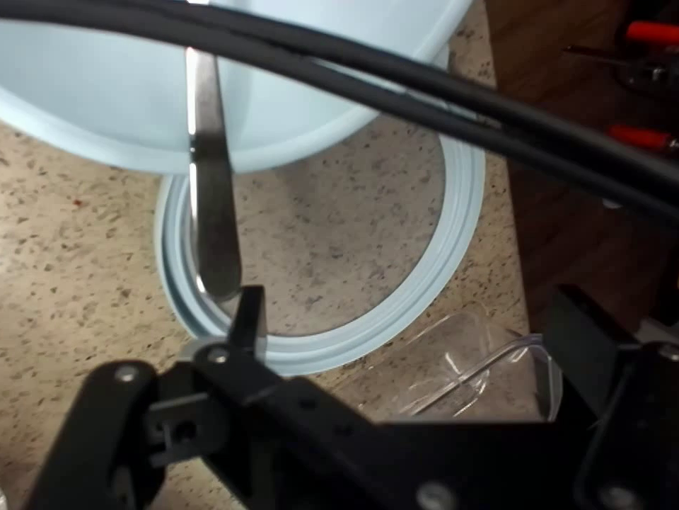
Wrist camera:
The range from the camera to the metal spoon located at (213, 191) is 153 millimeters.
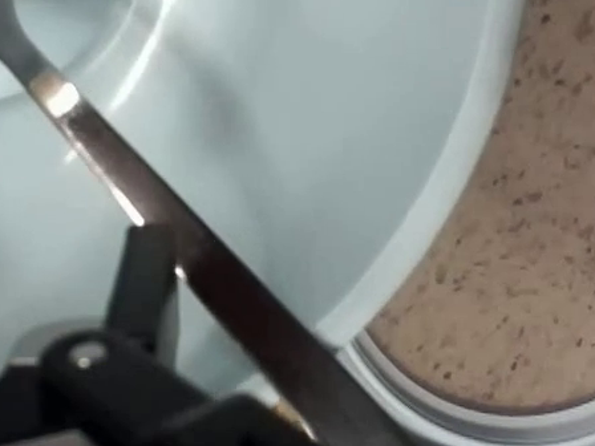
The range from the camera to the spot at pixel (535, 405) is 300 millimeters.
